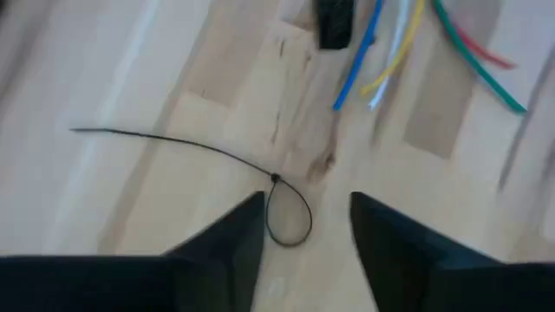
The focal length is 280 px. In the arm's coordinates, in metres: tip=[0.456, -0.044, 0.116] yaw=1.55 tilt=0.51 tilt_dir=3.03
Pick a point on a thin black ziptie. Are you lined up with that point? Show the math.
Thin black ziptie: at (286, 212)
Where the gripper would land: (286, 206)
Gap right in the picture ≈ 0.000 m
Gap up in the picture ≈ -0.005 m
Picture right, in the arm's axes = (cos(yaw), sin(yaw)) = (cos(1.55), sin(1.55)) = (0.021, 1.000)
Picture up, in the arm's axes = (-sin(yaw), cos(yaw)) = (-1.000, 0.021)
Move = gap right × picture right + gap up × picture up = 0.000 × (0.021, 1.000) + (-0.005) × (-1.000, 0.021) = (0.005, 0.000) m
New position = tip + move = (0.456, -0.044) + (0.005, 0.000) = (0.461, -0.044) m
Length of the move = √(0.005² + 0.000²) = 0.005 m
Lined up (within 0.02 m)? 0.005 < 0.02, so yes
